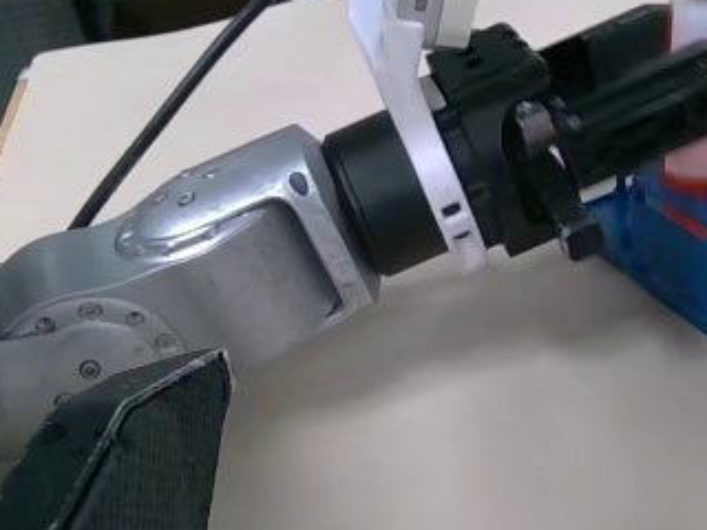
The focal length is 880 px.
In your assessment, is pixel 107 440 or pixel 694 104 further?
pixel 694 104

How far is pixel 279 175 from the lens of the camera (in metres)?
0.243

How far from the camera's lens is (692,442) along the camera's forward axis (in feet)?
0.791

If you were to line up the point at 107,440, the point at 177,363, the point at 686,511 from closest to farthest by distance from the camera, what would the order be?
1. the point at 107,440
2. the point at 177,363
3. the point at 686,511

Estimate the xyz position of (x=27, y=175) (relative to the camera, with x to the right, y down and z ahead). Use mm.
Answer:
(-190, -52, 540)

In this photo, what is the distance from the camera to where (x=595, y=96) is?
0.813ft

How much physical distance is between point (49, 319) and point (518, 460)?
13.4 cm

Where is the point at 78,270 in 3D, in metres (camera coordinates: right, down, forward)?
(-0.073, 0.002, 0.242)

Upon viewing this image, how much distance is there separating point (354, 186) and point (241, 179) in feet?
0.103

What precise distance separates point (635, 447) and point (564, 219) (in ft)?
0.228

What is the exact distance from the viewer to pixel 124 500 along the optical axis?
0.238ft

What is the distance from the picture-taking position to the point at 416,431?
0.266m

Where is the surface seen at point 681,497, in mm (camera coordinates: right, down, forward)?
(89, 63, 225)

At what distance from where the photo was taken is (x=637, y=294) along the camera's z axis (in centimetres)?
31.1

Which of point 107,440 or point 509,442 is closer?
point 107,440

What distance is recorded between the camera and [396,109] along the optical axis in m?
0.243

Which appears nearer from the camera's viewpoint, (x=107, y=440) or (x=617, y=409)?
(x=107, y=440)

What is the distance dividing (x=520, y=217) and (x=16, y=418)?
15.0 cm

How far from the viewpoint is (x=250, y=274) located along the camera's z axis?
0.243 metres

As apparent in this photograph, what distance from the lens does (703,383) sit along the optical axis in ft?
0.861

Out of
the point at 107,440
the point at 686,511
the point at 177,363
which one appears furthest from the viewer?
the point at 686,511

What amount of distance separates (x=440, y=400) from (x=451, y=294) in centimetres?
6.5

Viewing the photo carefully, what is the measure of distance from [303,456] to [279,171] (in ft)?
0.284
